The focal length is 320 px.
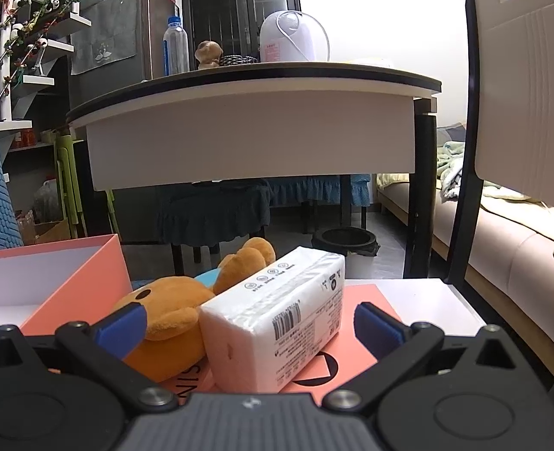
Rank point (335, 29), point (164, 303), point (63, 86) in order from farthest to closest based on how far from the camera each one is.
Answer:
1. point (335, 29)
2. point (63, 86)
3. point (164, 303)

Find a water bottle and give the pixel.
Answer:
(176, 46)

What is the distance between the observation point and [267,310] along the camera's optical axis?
20.6 cm

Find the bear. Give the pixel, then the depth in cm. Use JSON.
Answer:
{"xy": [176, 321], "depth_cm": 20.1}

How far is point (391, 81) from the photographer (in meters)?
0.47

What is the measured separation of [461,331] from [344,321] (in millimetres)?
173

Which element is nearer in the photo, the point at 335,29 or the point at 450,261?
the point at 450,261

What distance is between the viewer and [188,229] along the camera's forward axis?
1169 millimetres

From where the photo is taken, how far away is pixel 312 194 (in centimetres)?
189.9

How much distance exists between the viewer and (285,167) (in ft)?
1.85

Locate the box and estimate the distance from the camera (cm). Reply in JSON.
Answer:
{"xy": [82, 287], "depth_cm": 27.5}

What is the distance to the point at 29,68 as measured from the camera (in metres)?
1.03

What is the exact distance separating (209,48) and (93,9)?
1.80 metres

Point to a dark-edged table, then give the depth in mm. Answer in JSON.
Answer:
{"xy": [257, 80], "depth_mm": 428}

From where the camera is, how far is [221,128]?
53.3 centimetres

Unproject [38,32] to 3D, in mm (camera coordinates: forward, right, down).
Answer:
(1003, -1107, -938)

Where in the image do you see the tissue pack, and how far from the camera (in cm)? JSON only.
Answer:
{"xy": [279, 317], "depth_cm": 20.8}

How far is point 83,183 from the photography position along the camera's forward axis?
0.59 meters

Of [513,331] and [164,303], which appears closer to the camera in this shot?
[164,303]

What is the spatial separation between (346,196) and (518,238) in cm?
99.0

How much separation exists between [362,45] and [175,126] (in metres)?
2.12

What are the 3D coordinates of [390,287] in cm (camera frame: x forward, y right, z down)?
(48.3, 18.2, 9.6)
